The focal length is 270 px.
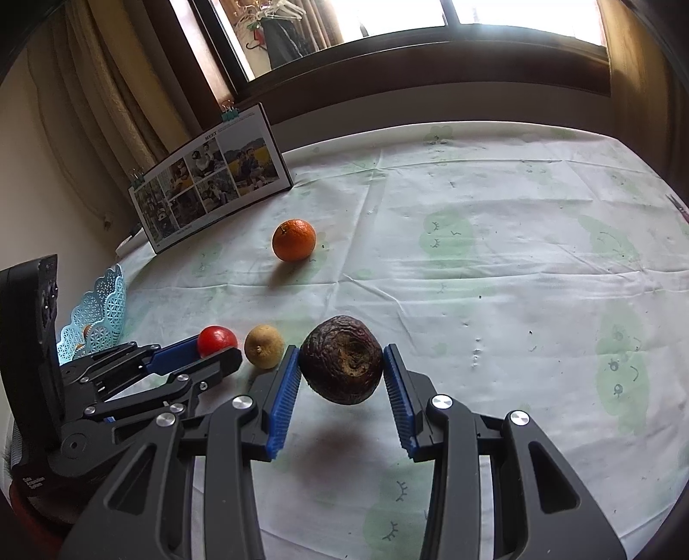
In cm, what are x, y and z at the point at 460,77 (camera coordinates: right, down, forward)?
(28.1, -49.1, 44.0)

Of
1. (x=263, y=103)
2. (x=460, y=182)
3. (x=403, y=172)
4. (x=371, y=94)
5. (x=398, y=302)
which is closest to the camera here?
(x=398, y=302)

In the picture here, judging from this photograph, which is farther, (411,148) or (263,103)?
(263,103)

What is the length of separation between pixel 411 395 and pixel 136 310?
1.243ft

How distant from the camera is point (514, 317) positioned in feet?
0.425

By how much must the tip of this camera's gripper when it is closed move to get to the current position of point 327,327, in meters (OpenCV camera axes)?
(-0.007, -0.017, -0.011)

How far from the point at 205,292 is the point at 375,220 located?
18.7cm

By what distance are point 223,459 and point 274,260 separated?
21.2cm

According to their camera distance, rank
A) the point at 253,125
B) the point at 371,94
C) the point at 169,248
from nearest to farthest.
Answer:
the point at 253,125
the point at 169,248
the point at 371,94

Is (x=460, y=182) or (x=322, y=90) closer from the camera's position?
(x=460, y=182)

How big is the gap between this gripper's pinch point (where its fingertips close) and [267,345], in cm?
5.4

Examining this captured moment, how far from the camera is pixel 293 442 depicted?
12.5 cm

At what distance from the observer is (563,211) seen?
166 mm

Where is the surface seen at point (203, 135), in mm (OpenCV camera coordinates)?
(-211, -226, 319)

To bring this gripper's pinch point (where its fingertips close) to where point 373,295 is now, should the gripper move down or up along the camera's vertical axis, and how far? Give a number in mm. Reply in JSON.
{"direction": "up", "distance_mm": 29}

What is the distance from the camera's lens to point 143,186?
0.345 meters

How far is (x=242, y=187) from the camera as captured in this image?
1.182 ft

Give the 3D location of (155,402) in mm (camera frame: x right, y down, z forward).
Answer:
(-93, 59, 98)

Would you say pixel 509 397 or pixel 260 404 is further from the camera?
pixel 509 397

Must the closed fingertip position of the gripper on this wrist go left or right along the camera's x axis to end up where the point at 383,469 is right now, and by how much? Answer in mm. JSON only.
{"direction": "right", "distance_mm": 19}

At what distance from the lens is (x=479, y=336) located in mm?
132

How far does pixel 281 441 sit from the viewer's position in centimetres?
7.2

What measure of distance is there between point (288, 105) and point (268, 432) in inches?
30.69

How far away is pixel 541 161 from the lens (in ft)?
0.736

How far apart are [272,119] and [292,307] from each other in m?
0.697

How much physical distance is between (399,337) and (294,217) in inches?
7.78

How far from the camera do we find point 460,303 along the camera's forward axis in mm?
151
